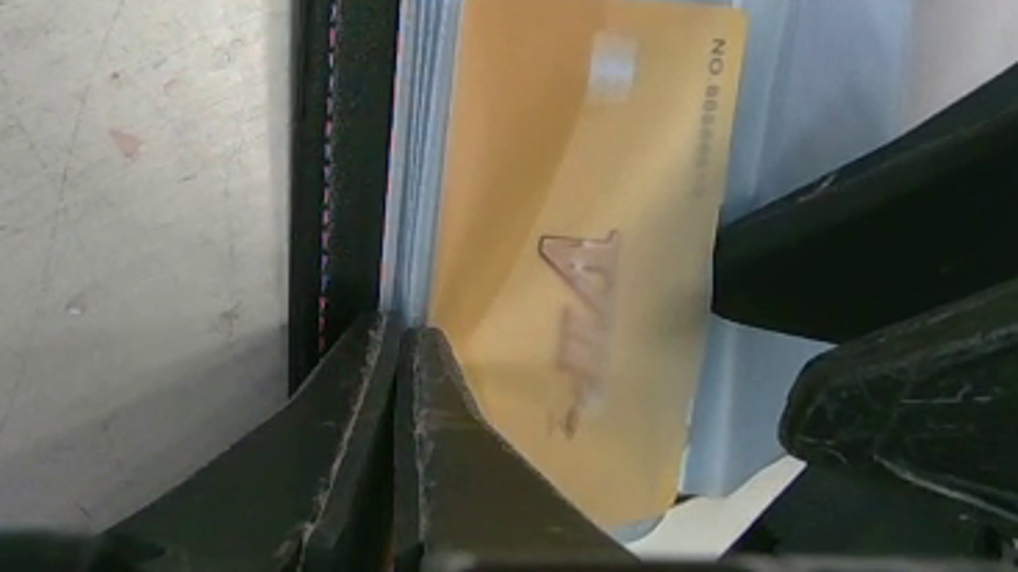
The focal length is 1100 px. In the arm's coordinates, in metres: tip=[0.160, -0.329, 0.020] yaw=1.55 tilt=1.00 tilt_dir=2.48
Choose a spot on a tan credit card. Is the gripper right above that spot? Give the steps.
Tan credit card: pixel (592, 112)
Going straight down, the gripper lands at: (363, 335)
Offset right in the image ≈ 0.030 m
Offset up in the image ≈ 0.032 m
Image right, in the arm's axes = (cos(yaw), sin(yaw)) = (cos(1.55), sin(1.55)) = (0.021, 1.000)
Image up, in the arm's axes = (-sin(yaw), cos(yaw)) = (-1.000, 0.021)
Move = offset right · image right + offset up · image up = 0.030 · (0.021, 1.000) + 0.032 · (-1.000, 0.021) = (-0.031, 0.031) m
New position = tip + move = (0.160, -0.329) + (-0.031, 0.031) = (0.129, -0.298) m
Distance to move = √((-0.031)² + 0.031²) = 0.044 m
Lined up (within 0.02 m)? 0.044 ≥ 0.02, so no
